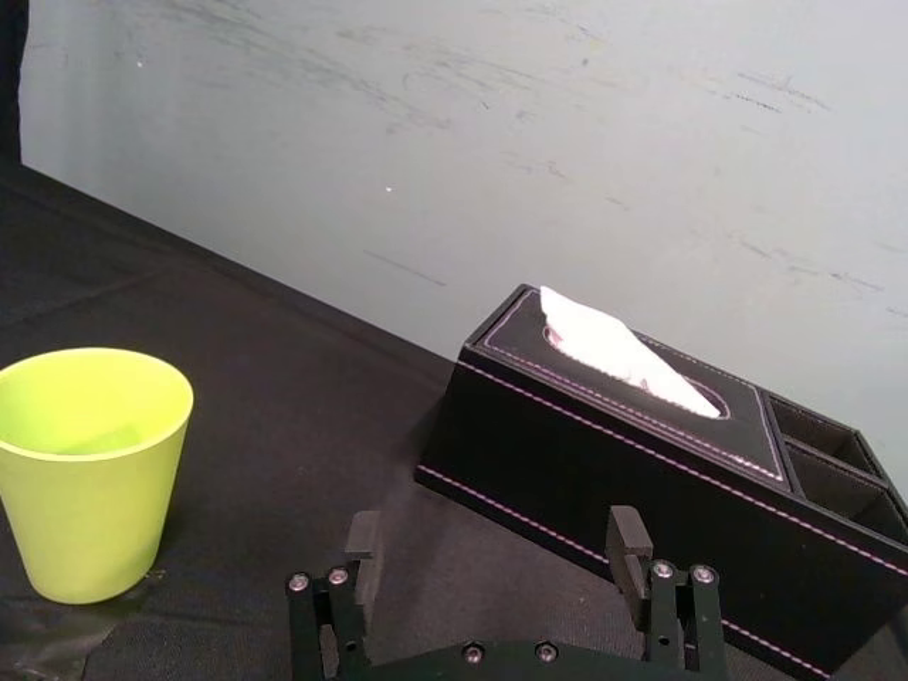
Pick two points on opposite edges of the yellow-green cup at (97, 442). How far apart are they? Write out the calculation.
True size ≈ 9.7 cm
Endpoints: (97, 348), (97, 602)
Size in pixels = 602 - 348 = 254 px
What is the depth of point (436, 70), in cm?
63.2
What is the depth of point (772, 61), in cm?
52.8
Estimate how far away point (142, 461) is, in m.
0.181
